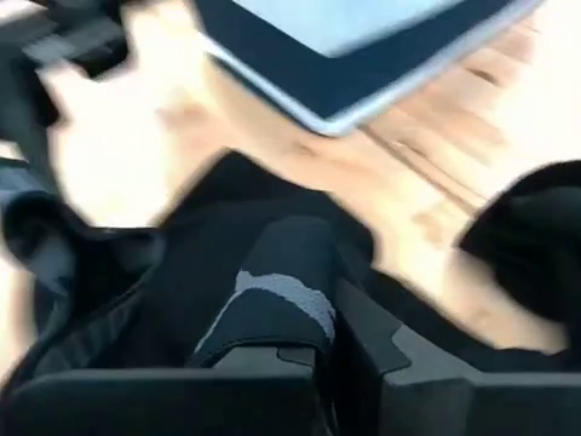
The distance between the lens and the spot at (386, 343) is 6.7 cm.
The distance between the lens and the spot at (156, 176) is 33.7 cm.
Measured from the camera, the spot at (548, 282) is 21.3 cm away.
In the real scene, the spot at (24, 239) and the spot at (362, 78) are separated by 24.3 cm, point to point.
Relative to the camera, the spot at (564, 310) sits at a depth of 20.9 cm.
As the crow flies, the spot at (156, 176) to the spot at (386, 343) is 30.7 cm.
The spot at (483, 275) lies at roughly 25.1 cm from the camera.
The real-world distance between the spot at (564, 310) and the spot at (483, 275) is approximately 4.9 cm.
